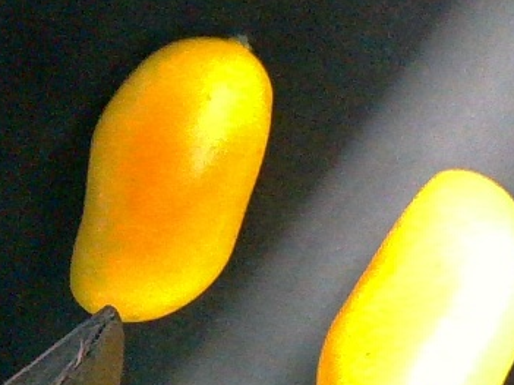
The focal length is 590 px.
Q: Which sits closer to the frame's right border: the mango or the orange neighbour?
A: the mango
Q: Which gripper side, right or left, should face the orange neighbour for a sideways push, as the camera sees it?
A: left
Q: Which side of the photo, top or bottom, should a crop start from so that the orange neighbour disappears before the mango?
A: top
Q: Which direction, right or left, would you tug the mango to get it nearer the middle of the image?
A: left
